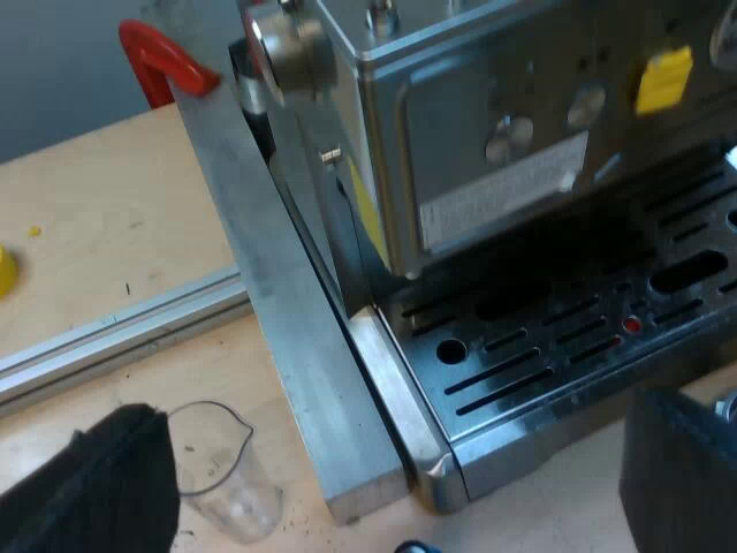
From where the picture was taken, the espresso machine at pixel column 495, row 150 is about 9.5 inches away.
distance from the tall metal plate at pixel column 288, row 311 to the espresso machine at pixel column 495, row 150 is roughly 10.7 inches
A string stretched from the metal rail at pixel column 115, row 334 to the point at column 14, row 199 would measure 8.9 inches.
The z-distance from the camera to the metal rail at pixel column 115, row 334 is 20.4 inches.
